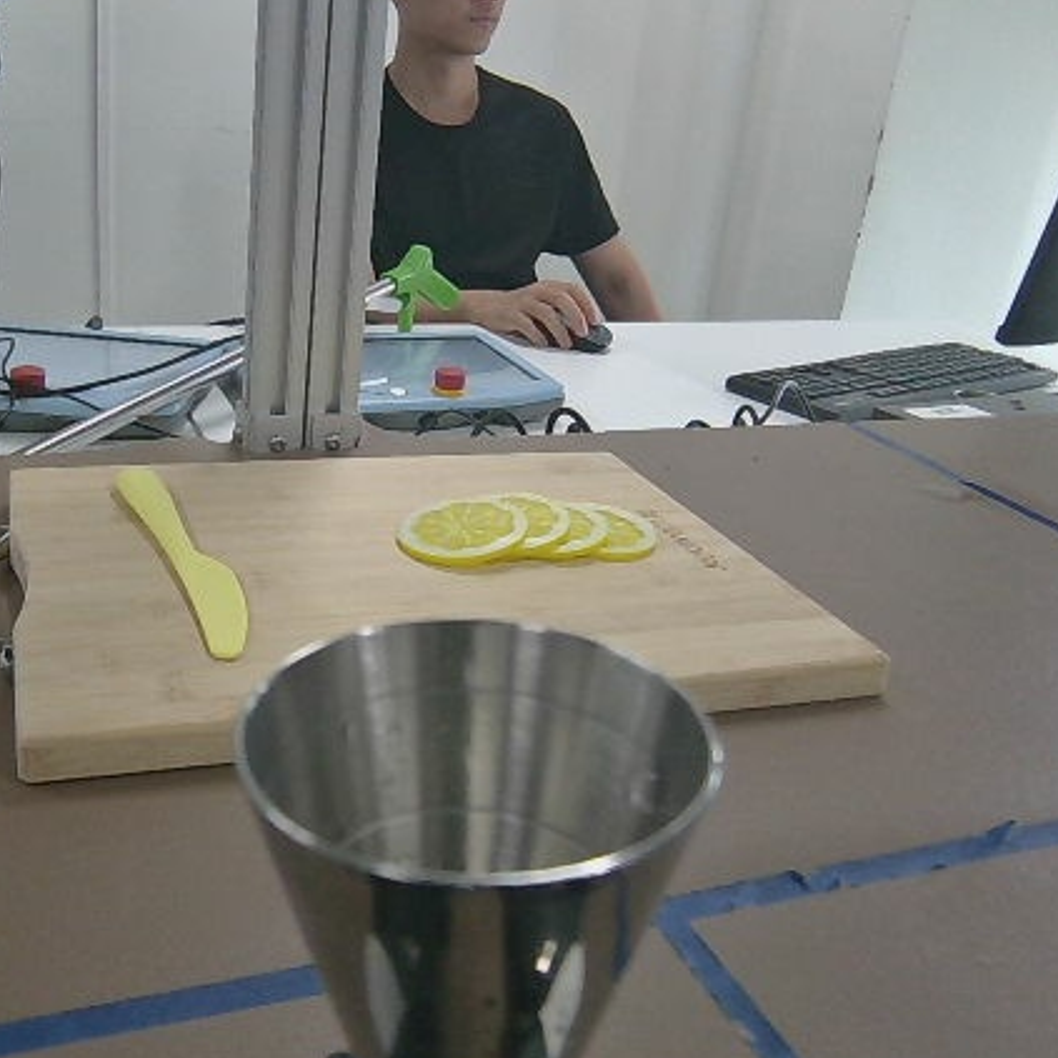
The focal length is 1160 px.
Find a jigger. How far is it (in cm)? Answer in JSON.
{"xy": [478, 791], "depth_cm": 16.8}
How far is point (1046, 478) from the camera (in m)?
0.735
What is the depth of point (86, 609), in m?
0.439
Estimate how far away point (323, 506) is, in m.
0.552
